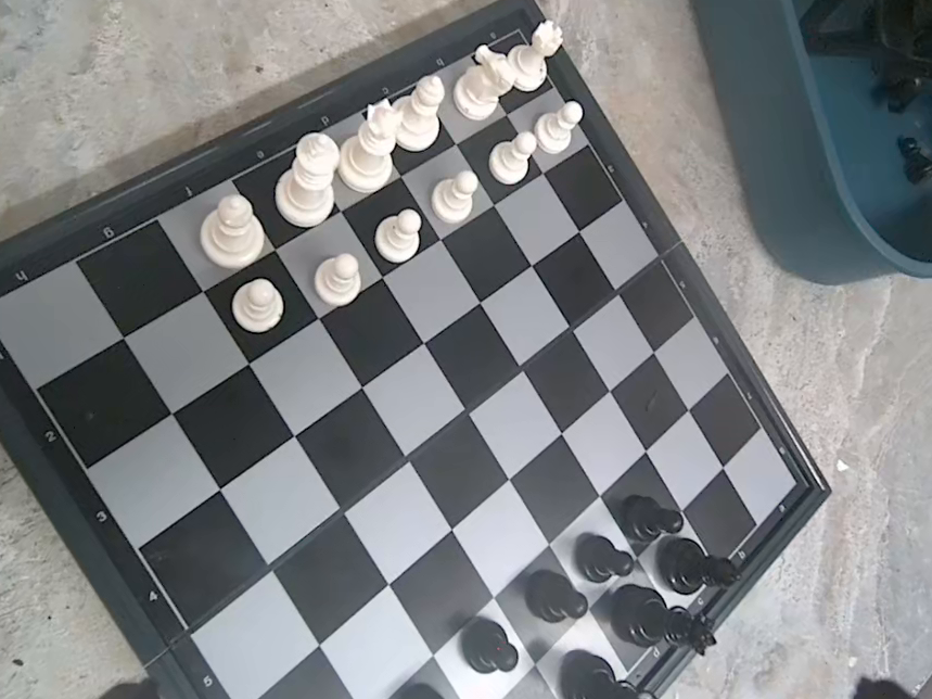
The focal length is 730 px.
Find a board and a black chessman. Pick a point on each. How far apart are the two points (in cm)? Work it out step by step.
Board: pixel (305, 492), depth ≈ 24.3 cm
Black chessman: pixel (594, 690), depth ≈ 25.7 cm
Offset in the image plane ≈ 12.0 cm
Depth offset = 25.7 − 24.3 = 1.4 cm
Straight-line distance = √(offset in the image plane² + depth offset²) = √(12.0² + 1.4²) = 12.1 cm
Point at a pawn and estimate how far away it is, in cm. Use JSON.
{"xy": [514, 153], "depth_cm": 29.2}
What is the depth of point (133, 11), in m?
0.275
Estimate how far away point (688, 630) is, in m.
0.255
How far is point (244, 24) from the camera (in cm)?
29.1
